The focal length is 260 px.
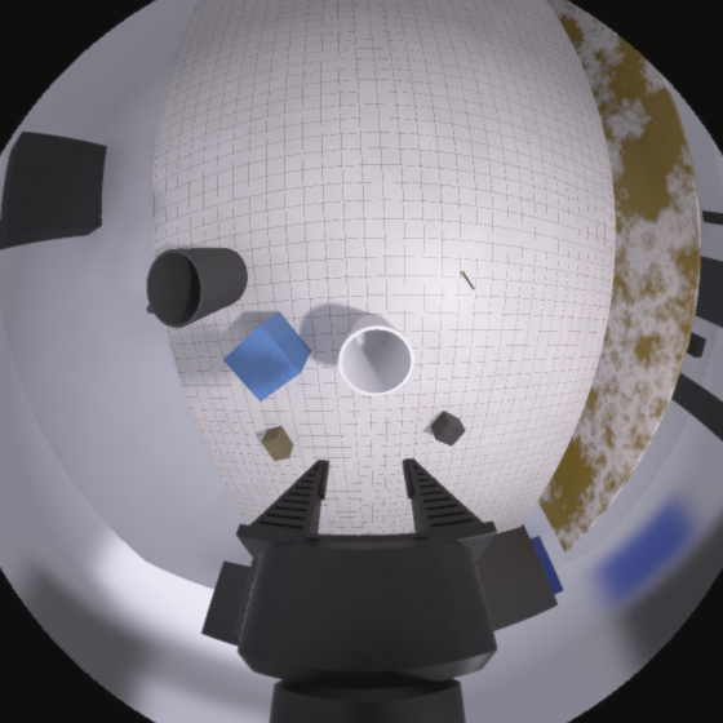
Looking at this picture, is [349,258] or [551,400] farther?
[551,400]

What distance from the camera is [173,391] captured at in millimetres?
1095

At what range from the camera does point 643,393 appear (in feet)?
0.889

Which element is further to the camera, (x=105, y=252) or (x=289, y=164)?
(x=105, y=252)

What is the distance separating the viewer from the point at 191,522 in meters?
1.631

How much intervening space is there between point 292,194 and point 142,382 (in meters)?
1.452

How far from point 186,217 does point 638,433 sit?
0.818 m

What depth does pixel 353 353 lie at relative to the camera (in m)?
0.272

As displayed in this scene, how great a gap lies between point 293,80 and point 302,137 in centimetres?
9.9

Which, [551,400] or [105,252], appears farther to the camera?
[105,252]

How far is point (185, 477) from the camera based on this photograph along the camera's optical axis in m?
1.364

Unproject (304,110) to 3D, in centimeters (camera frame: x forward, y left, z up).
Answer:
(19.4, 6.7, 29.2)

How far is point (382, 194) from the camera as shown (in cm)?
24.1

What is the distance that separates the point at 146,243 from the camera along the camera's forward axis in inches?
31.51

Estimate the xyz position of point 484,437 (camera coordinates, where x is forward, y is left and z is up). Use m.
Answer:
(0.369, -0.197, -0.121)

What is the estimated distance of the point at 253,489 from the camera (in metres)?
0.421

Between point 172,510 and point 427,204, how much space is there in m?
2.665
